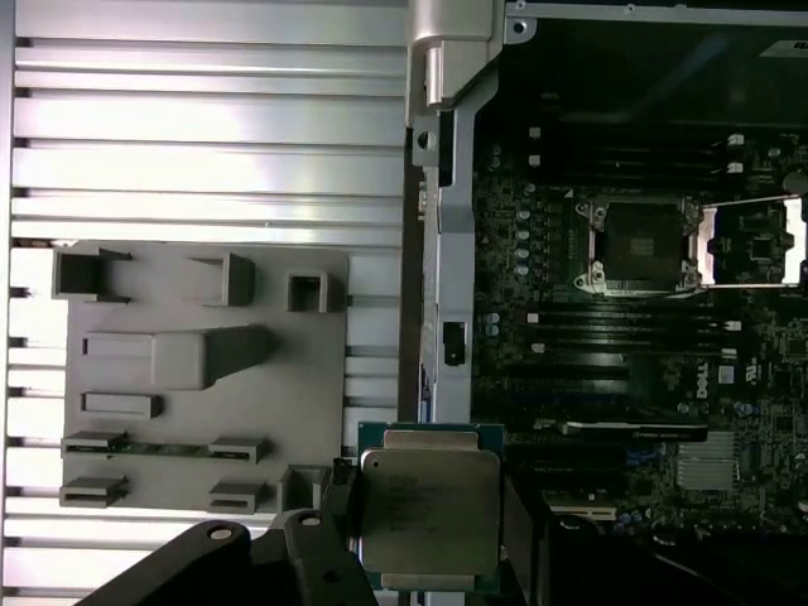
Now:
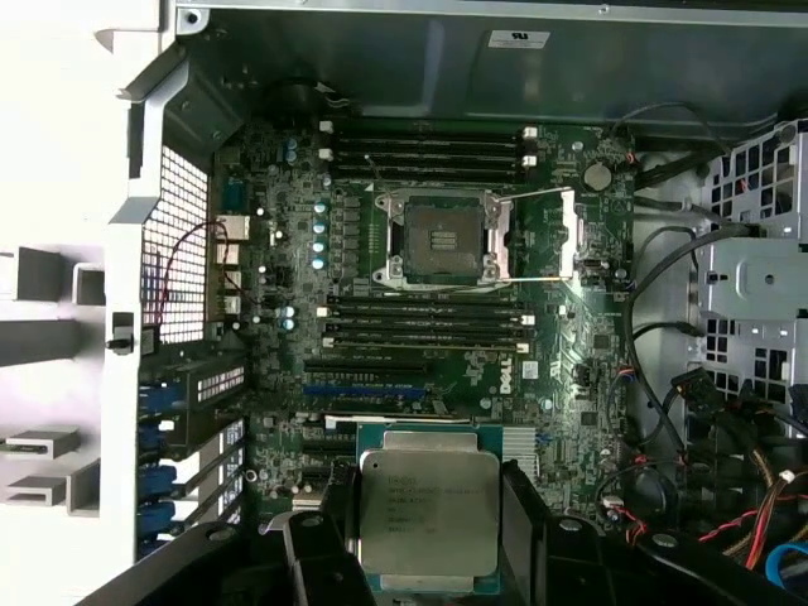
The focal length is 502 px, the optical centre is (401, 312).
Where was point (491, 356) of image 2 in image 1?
[689, 361]
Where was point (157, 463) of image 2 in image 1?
hidden
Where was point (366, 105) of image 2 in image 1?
[568, 112]
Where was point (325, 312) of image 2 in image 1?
[535, 318]
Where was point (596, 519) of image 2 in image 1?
[792, 523]
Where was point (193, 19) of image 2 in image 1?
[519, 29]
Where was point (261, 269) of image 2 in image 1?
hidden
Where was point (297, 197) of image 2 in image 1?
[497, 203]
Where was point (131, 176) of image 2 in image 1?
[441, 184]
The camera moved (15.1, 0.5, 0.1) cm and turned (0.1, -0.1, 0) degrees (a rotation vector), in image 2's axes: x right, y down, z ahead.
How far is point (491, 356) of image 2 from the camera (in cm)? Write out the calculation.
Match in image 1: (689, 361)
Lens distortion: small
With the camera's turn undone = (689, 361) rotated by (-0.1, 0.1, 0) degrees = (690, 362)
Parallax in x = 690 - 491 = 199 px
Pixels from centre = 690 - 401 = 289 px
Depth = (focal length * move right - pixels from centre * move ahead) / parallax = (502 * 15.1 - 289 * 0.1) / 199 = (7580.2 - 28.9) / 199 = 7551.3 / 199 = 37.9 cm
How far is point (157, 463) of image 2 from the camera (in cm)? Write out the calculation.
Match in image 1: hidden, so can't triangulate
Estimated depth: about 26.3 cm
